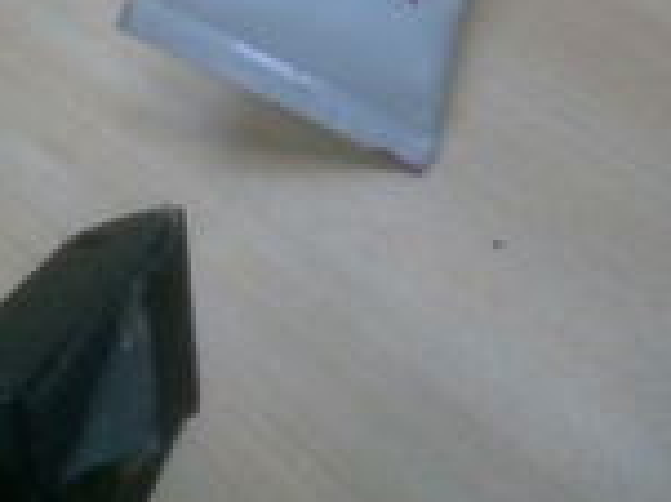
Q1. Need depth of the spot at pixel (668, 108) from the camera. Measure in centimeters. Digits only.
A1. 14

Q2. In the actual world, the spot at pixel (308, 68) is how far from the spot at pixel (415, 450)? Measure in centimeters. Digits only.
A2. 5

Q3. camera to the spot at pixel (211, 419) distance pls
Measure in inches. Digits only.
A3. 5

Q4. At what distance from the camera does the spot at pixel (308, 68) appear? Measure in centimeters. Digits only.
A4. 13

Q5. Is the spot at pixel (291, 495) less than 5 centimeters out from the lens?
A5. no

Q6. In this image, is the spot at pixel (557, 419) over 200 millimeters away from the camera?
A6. no

